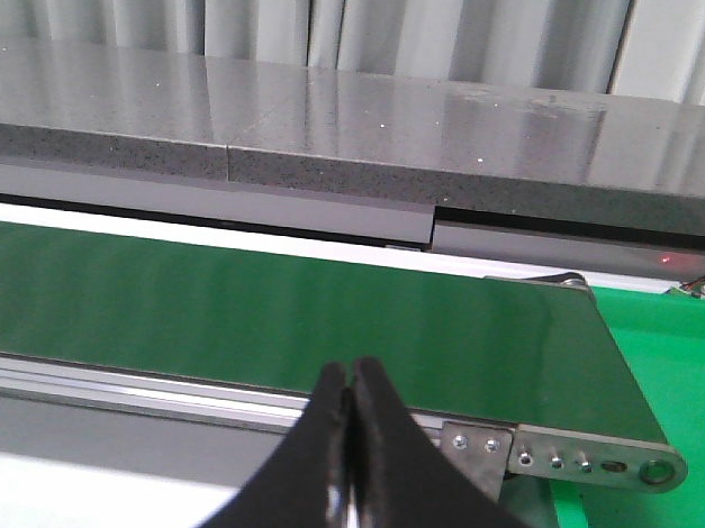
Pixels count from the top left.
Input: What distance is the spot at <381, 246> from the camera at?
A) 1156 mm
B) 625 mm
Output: B)
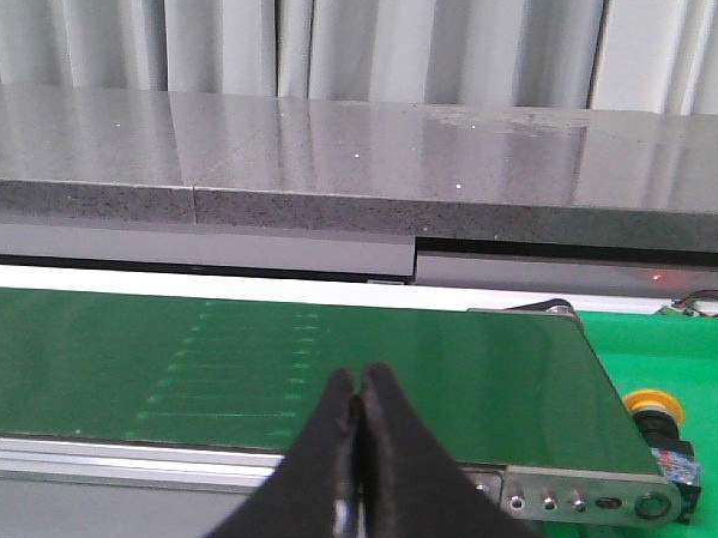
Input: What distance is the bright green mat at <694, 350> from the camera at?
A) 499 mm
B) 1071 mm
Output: A)
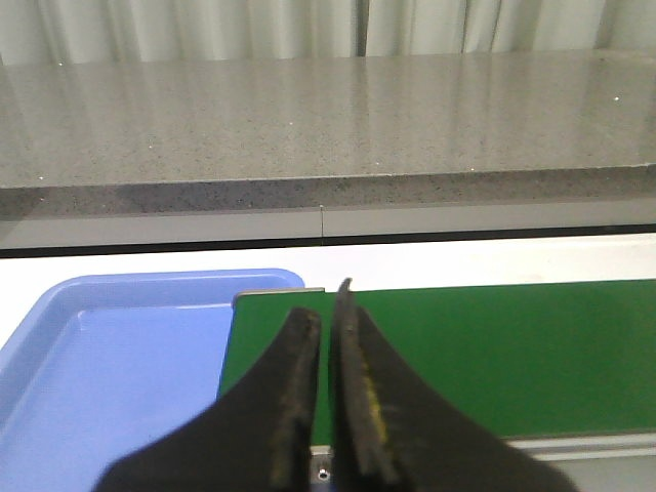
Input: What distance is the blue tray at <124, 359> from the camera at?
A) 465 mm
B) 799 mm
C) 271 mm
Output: A)
